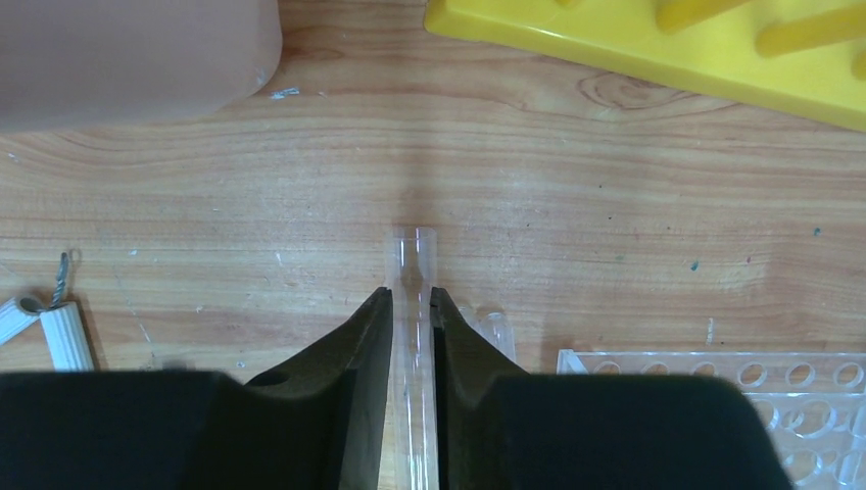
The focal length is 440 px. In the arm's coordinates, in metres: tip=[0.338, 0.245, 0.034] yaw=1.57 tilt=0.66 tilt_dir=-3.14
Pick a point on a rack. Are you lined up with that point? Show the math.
Rack: pixel (776, 385)
Going straight down, the gripper lands at: (412, 287)
Error right in the picture ≈ 0.147 m
Error up in the picture ≈ -0.042 m
Picture right, in the arm's axes = (cos(yaw), sin(yaw)) = (cos(1.57), sin(1.57)) = (0.001, 1.000)
Picture up, in the arm's axes = (-sin(yaw), cos(yaw)) = (-1.000, 0.001)
Move = error right × picture right + error up × picture up = 0.147 × (0.001, 1.000) + (-0.042) × (-1.000, 0.001) = (0.042, 0.147) m
Goal = tip + move = (0.338, 0.245) + (0.042, 0.147) = (0.380, 0.392) m
Length of the move = √(0.042² + 0.147²) = 0.153 m
Lined up (within 0.02 m)? 0.153 ≥ 0.02, so no
